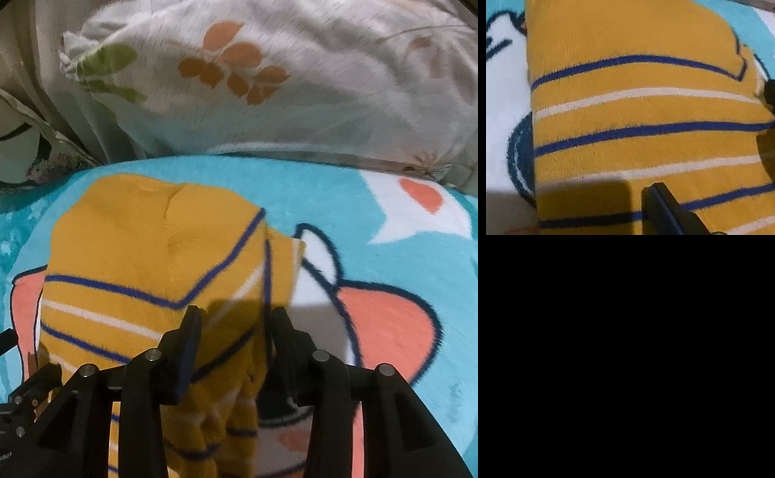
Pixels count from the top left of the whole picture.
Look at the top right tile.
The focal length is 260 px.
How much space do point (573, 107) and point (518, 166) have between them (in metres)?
0.068

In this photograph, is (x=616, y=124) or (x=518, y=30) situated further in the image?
(x=518, y=30)

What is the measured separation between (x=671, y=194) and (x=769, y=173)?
0.256ft

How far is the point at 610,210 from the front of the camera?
0.115 meters

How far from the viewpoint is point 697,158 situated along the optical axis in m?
0.128

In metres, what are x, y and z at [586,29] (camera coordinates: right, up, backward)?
(-0.025, 0.053, -0.149)

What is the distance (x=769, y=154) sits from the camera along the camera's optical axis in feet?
0.478

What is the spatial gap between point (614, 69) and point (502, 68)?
0.109 metres

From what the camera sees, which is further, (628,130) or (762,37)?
(762,37)

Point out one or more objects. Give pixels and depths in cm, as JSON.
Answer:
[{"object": "folded mustard-yellow garment", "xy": [640, 135], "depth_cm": 12.5}]

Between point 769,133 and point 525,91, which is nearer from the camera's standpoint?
point 769,133

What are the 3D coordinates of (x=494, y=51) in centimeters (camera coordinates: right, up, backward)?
(-11.3, 5.7, -19.3)

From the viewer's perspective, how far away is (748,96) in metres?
0.165

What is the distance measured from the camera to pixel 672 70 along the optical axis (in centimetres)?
14.5

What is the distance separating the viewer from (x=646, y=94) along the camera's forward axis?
13.3 cm

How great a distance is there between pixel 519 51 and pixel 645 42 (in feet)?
0.376

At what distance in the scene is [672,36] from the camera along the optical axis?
162mm

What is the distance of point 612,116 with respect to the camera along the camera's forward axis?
12.8 centimetres
